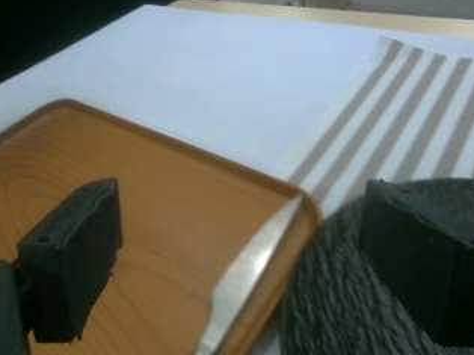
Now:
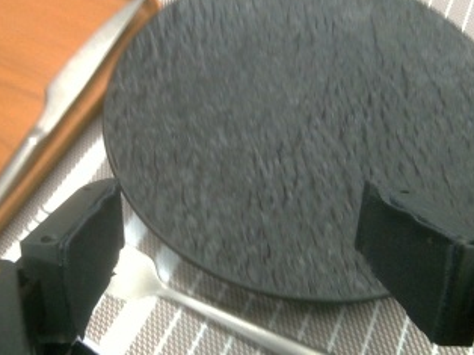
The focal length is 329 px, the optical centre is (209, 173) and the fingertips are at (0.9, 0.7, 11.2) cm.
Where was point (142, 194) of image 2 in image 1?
out of view
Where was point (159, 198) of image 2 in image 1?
out of view
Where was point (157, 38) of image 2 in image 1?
[325, 253]
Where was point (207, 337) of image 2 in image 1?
out of view
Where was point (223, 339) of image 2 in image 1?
out of view
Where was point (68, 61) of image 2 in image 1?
[231, 264]
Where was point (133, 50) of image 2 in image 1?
[304, 269]
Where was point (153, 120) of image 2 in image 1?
out of view
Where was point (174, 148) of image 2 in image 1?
out of view
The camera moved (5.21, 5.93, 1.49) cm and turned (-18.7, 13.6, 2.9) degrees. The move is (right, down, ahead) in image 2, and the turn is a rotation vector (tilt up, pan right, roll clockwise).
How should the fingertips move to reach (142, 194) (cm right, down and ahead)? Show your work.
In image 1: out of view, so can't triangulate
Estimated depth: about 15.3 cm
Right of the camera = (x - centre x) * depth / focal length = (142 - 209) * 15.3 / 329 = -3.1 cm
Down from the camera = (y - centre y) * depth / focal length = (194 - 173) * 15.3 / 329 = 1.0 cm
From the fingertips = (right, down, depth) - fingertips = (-3.1, 1.0, 15.3) - (0.9, 0.7, 11.2) = (-4.0, 0.3, 4.1) cm
Is that point where the fingertips would close? no
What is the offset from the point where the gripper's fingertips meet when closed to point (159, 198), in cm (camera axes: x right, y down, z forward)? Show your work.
In image 1: out of view, so can't triangulate
Estimated depth: about 15.3 cm
Right of the camera = (x - centre x) * depth / focal length = (159 - 209) * 15.3 / 329 = -2.3 cm
Down from the camera = (y - centre y) * depth / focal length = (198 - 173) * 15.3 / 329 = 1.2 cm
From the fingertips = (right, down, depth) - fingertips = (-2.3, 1.2, 15.3) - (0.9, 0.7, 11.2) = (-3.2, 0.5, 4.1) cm
Is that point where the fingertips would close? no
